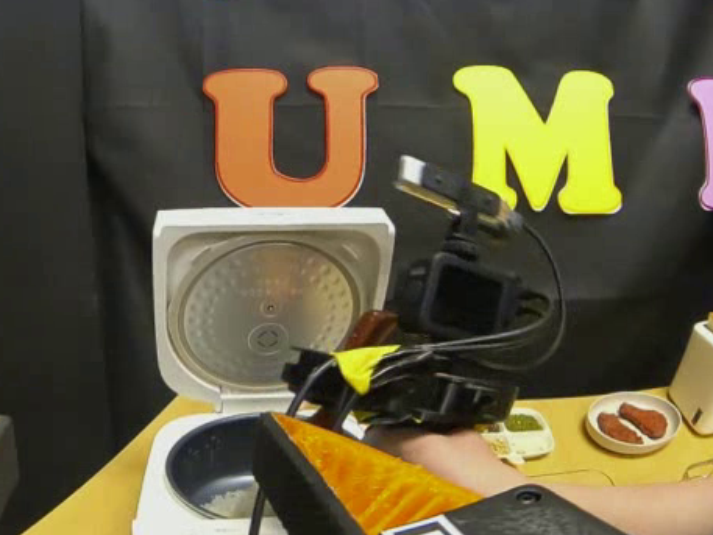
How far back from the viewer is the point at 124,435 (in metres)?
0.942

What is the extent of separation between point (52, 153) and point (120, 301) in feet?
1.159

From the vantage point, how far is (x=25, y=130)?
26.12 inches

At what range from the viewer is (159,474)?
0.374 meters

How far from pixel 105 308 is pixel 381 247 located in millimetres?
672

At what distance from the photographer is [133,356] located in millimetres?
900

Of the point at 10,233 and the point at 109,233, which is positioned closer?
the point at 10,233

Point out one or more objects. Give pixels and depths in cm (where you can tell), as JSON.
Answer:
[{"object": "dark inner pot", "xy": [223, 493], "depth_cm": 46.8}, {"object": "forearm", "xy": [652, 504]}]

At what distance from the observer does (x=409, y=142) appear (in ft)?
2.827

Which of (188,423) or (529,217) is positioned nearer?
(188,423)

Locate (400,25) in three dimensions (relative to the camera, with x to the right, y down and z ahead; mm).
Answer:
(116, -481, 821)

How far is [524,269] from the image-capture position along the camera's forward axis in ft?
2.892

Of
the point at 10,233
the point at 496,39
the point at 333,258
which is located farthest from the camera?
the point at 496,39

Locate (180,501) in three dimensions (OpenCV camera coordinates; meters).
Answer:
(-0.120, 0.221, 0.350)

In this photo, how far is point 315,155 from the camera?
866mm

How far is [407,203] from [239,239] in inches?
19.92

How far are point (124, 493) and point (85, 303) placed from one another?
54.3cm

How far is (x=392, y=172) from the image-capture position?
2.851 feet
